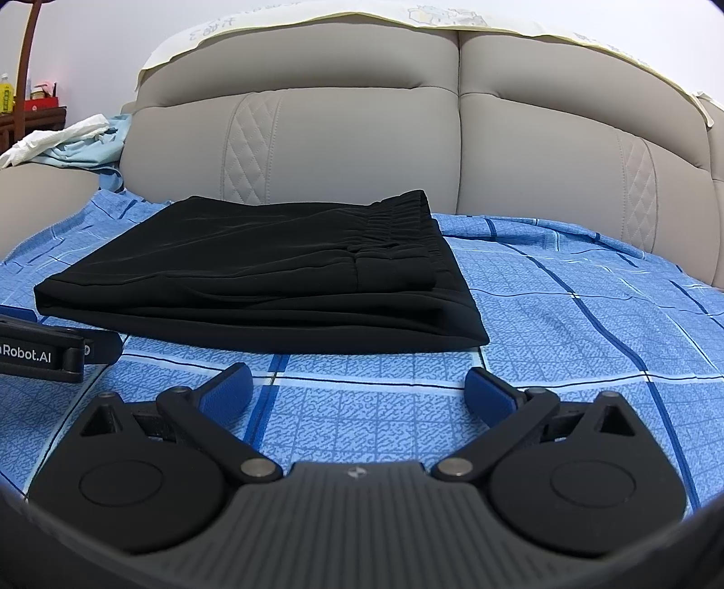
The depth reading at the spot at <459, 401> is 13.7 cm.
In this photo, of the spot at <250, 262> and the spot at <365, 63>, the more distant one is the spot at <365, 63>.
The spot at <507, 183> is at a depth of 45.6 cm.
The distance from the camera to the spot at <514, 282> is 24.6 cm.
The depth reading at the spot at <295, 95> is 48.3 cm.
